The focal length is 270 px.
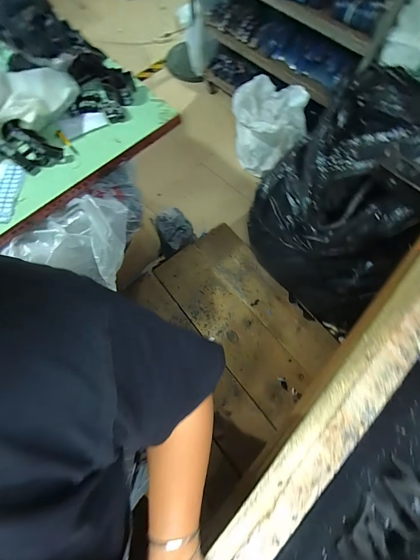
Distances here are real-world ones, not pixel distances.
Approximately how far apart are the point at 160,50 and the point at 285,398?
2.206m

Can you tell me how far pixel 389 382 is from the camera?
454 millimetres

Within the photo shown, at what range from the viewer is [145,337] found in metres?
0.200

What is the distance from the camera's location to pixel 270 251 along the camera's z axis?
4.155 feet

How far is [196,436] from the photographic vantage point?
0.341 meters

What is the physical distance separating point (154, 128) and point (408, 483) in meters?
1.103

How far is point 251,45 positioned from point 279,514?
1.993m

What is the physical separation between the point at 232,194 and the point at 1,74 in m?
1.163

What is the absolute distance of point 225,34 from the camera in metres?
1.538

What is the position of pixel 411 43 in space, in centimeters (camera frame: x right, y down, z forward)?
(82.6, -97.2, 110.7)

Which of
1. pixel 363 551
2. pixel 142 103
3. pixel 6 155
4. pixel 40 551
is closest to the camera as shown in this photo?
pixel 40 551

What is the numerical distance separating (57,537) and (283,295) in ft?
4.568

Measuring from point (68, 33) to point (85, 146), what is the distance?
341mm

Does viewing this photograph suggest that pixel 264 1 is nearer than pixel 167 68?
Yes

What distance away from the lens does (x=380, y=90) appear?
852 mm

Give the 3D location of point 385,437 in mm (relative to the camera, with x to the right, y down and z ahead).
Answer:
(283, 253, 434)

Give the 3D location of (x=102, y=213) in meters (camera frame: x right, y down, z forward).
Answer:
(-0.363, -0.225, 0.916)

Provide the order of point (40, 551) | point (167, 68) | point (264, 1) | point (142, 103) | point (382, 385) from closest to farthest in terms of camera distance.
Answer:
point (40, 551) < point (382, 385) < point (142, 103) < point (264, 1) < point (167, 68)

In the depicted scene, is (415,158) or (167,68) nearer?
(415,158)

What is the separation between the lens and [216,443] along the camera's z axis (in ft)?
3.812

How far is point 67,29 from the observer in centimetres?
88.7

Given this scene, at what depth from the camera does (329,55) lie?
1.368m

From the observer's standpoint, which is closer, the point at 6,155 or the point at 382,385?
the point at 382,385
